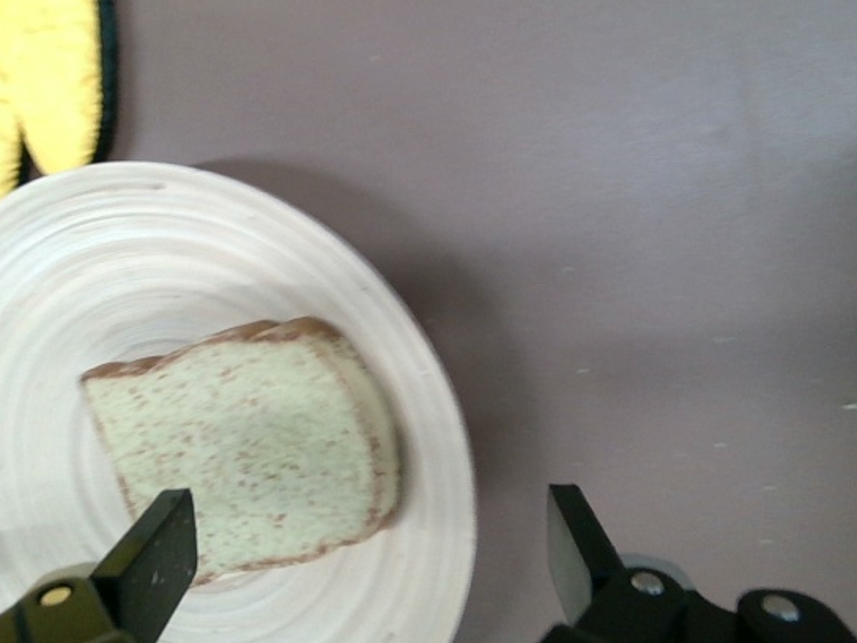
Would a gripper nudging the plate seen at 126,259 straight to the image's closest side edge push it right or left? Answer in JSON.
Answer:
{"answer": "left"}
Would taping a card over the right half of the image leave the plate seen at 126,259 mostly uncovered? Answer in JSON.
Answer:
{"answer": "yes"}
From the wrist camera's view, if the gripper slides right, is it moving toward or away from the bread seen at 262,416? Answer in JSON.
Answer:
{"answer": "away from"}
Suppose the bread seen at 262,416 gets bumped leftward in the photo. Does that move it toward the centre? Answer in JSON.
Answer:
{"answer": "no"}
